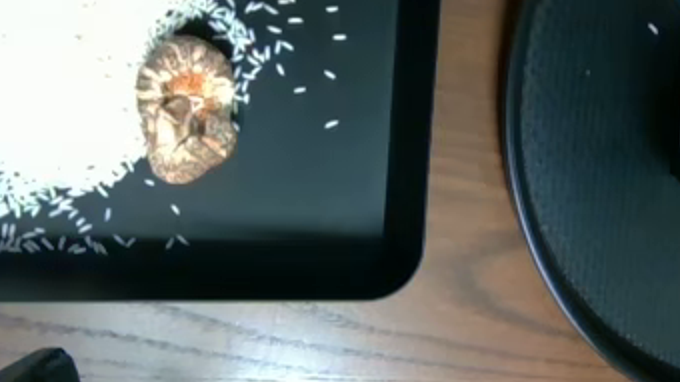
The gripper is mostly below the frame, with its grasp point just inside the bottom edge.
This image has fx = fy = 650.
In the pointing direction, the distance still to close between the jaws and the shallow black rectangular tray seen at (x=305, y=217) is 20.5 centimeters.
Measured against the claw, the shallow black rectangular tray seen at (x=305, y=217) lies left.
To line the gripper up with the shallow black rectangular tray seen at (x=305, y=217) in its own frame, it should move 4.1 centimeters to the left and 10.0 centimeters down.
